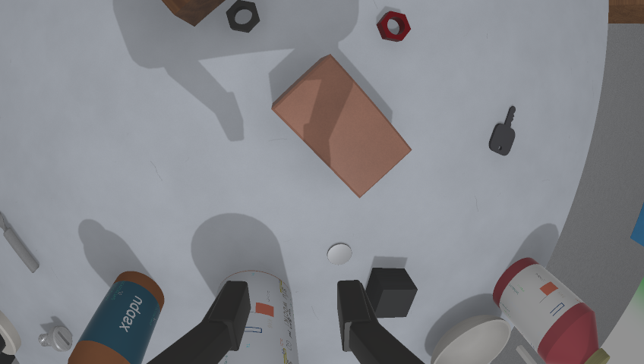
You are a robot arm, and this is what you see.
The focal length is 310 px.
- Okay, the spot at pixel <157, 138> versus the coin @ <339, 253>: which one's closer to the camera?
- The spot at pixel <157, 138>.
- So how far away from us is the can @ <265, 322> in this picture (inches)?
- 7.3 in.
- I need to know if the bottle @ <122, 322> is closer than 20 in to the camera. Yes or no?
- Yes.
